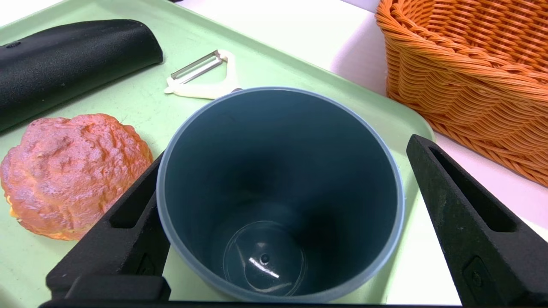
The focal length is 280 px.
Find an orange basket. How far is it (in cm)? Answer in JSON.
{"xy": [470, 64], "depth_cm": 16.0}
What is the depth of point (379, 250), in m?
0.074
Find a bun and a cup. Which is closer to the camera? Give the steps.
Bun: pixel (73, 171), depth: about 13.0 cm
Cup: pixel (278, 193), depth: about 15.3 cm
Compare the depths: 13.0 < 15.3
Closer to the camera: bun
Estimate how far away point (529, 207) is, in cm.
20.8
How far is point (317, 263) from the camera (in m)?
0.139
